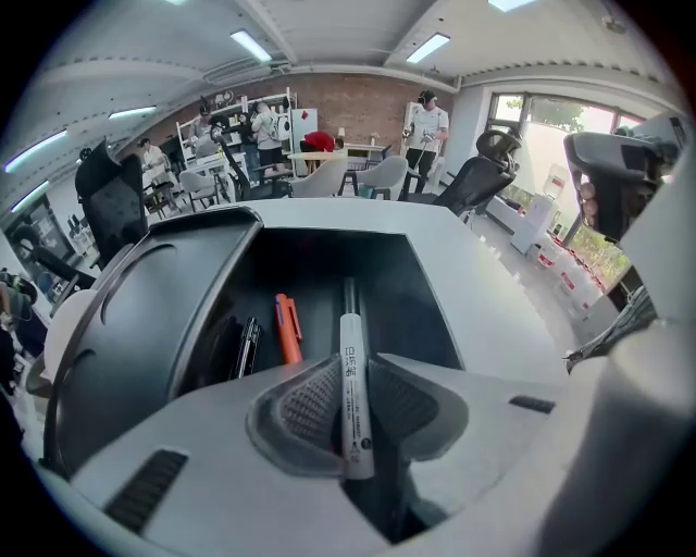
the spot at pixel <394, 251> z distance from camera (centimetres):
14.0
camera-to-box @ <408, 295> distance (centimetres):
11.5
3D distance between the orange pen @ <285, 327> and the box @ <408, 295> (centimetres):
9.2
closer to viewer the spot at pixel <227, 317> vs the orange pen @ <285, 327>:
spot at pixel <227, 317>
